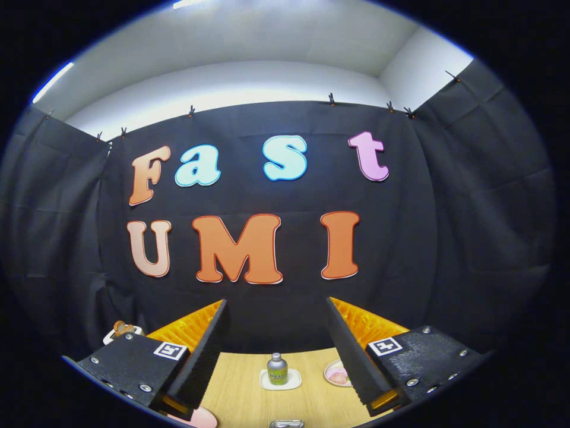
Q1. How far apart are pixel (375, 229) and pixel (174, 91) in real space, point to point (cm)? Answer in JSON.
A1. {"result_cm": 163}

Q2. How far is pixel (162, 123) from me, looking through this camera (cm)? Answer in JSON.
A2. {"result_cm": 86}

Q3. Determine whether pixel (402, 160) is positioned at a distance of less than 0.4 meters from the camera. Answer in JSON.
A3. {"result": false}

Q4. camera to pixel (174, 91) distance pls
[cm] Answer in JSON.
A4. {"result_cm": 99}

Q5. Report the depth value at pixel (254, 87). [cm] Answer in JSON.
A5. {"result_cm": 95}

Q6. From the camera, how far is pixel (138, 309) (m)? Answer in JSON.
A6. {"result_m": 0.70}

